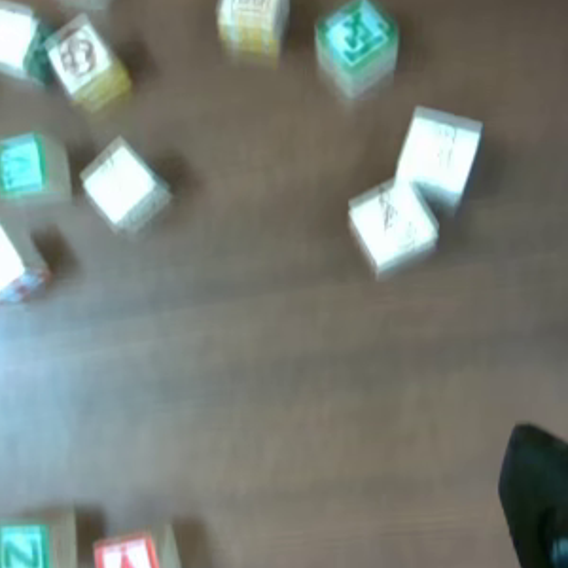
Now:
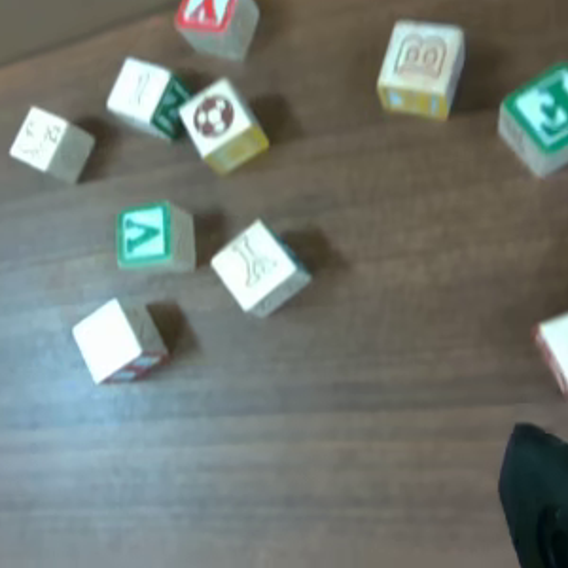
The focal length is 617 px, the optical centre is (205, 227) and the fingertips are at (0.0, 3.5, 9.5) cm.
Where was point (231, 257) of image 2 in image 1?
[100, 178]
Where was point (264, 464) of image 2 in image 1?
[139, 359]
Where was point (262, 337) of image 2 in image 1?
[133, 251]
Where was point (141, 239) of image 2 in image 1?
[18, 171]
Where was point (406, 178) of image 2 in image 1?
[247, 106]
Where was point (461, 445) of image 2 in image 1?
[297, 321]
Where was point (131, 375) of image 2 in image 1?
[19, 297]
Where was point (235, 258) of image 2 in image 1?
[103, 177]
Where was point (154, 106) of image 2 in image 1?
[24, 53]
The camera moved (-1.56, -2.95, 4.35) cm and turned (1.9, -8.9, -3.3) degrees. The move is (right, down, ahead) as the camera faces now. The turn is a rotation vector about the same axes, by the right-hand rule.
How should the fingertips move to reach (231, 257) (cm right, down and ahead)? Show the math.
In image 1: (100, 178)
Lens distortion: small
With the camera's turn undone = (100, 178) rotated by (-1.9, 8.9, 3.3) degrees = (199, 196)
Disparity in y = 196 - 257 = -61 px
Pixels from centre = 196 - 227 = -31 px
Depth = (focal length · move down - pixels from centre · move ahead) / disparity = (617 · (-2.95) - (-31) · 4.35) / (-61) = (-1820.15 - (-134.85)) / (-61) = -1685.3 / (-61) = 27.6 cm
Right of the camera = (x - centre x) · depth / focal length = (231 - 205) · 27.6 / 617 = 1.2 cm
Down from the camera = (y - centre y) · depth / focal length = (257 - 227) · 27.6 / 617 = 1.3 cm
Offset = (right, down, depth) - fingertips = (1.2, 1.3, 27.6) - (0.0, 3.5, 9.5) = (1.2, -2.2, 18.1) cm
Between the fingers? no
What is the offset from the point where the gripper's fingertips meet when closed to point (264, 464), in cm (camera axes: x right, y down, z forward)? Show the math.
In image 1: (139, 359)
Lens distortion: small
With the camera's turn undone = (139, 359) rotated by (-1.9, 8.9, 3.3) degrees = (227, 379)
Disparity in y = 379 - 464 = -85 px
Pixels from centre = 379 - 227 = 152 px
Depth = (focal length · move down - pixels from centre · move ahead) / disparity = (617 · (-2.95) - 152 · 4.35) / (-85) = (-1820.15 - 661.2) / (-85) = -2481.35 / (-85) = 29.2 cm
Right of the camera = (x - centre x) · depth / focal length = (264 - 205) · 29.2 / 617 = 2.8 cm
Down from the camera = (y - centre y) · depth / focal length = (464 - 227) · 29.2 / 617 = 11.2 cm
Offset = (right, down, depth) - fingertips = (2.8, 11.2, 29.2) - (0.0, 3.5, 9.5) = (2.8, 7.7, 19.7) cm
Between the fingers? no
